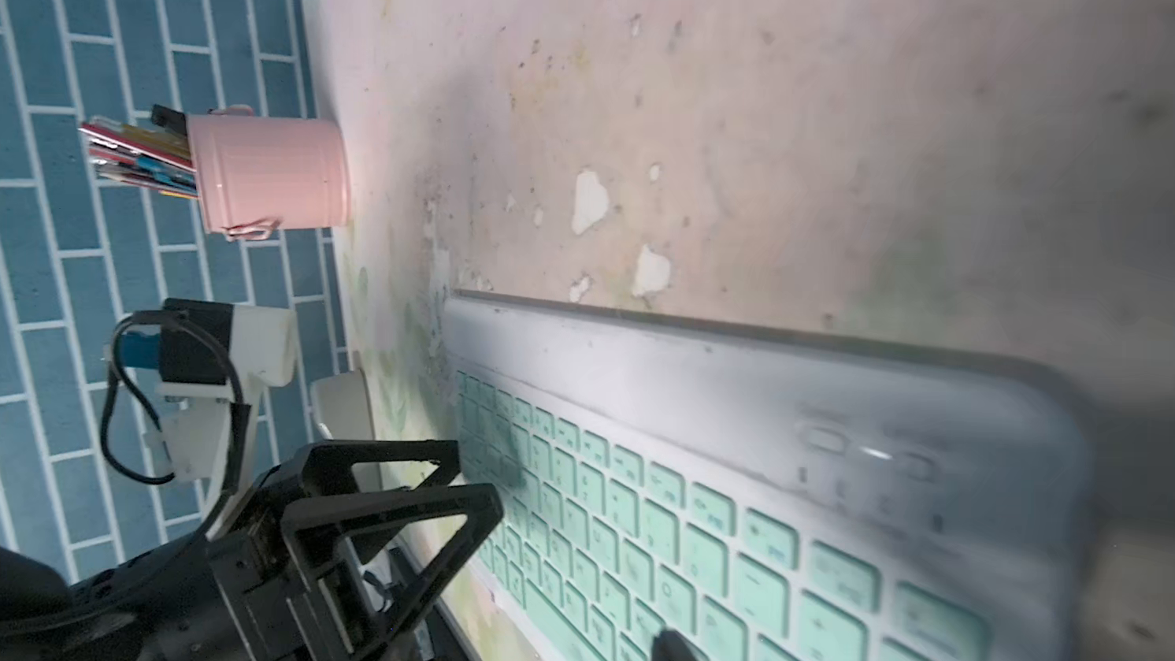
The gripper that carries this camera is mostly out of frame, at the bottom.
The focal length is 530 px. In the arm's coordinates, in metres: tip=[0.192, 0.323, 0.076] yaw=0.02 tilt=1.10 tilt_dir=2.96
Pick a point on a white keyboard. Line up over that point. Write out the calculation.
White keyboard: at (813, 506)
Where the gripper would land: (776, 549)
Gap right in the picture ≈ 0.007 m
Gap up in the picture ≈ 0.014 m
Picture right, in the arm's axes = (cos(yaw), sin(yaw)) = (cos(0.02), sin(0.02)) = (1.000, 0.020)
Picture up, in the arm's axes = (-sin(yaw), cos(yaw)) = (-0.020, 1.000)
Move = gap right × picture right + gap up × picture up = 0.007 × (1.000, 0.020) + 0.014 × (-0.020, 1.000) = (0.007, 0.014) m
New position = tip + move = (0.192, 0.323) + (0.007, 0.014) = (0.199, 0.337) m
Length of the move = √(0.007² + 0.014²) = 0.016 m
Lined up before the move (within 0.02 m)? 0.016 < 0.02, so yes
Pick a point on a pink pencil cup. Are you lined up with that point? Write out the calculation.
Pink pencil cup: at (273, 175)
Where the gripper would land: (776, 549)
Gap right in the picture ≈ -0.429 m
Gap up in the picture ≈ 0.083 m
Picture right, in the arm's axes = (cos(yaw), sin(yaw)) = (cos(0.02), sin(0.02)) = (1.000, 0.020)
Picture up, in the arm's axes = (-sin(yaw), cos(yaw)) = (-0.020, 1.000)
Move = gap right × picture right + gap up × picture up = -0.429 × (1.000, 0.020) + 0.083 × (-0.020, 1.000) = (-0.431, 0.074) m
New position = tip + move = (0.192, 0.323) + (-0.431, 0.074) = (-0.239, 0.397) m
Length of the move = √((-0.431)² + 0.074²) = 0.437 m
Lined up (within 0.02 m)? 0.437 ≥ 0.02, so no
